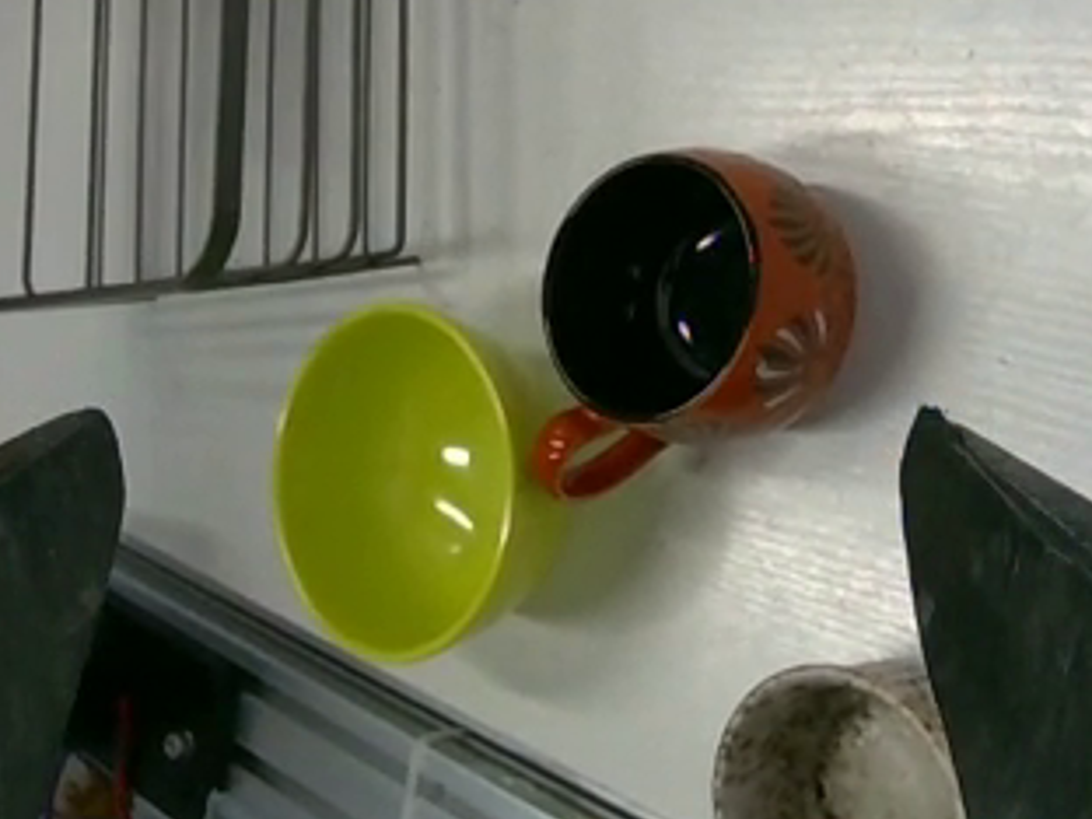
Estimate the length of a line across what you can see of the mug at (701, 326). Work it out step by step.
Actual size ≈ 8.5 cm
Edges: (545, 318), (849, 335)
Size in the image = sqrt((849 - 545)^2 + (335 - 318)^2) = 304 px
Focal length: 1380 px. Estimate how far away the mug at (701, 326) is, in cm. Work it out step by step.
Depth = focal length * actual size / size in the image = 1380 * 8.5 / 304 = 38.6 cm
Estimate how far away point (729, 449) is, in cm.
41.4
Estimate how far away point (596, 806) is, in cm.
43.7
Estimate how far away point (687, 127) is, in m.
0.435
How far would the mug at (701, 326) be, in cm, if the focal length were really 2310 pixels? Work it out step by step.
Depth = focal length * actual size / size in the image = 2310 * 8.5 / 304 = 64.6 cm
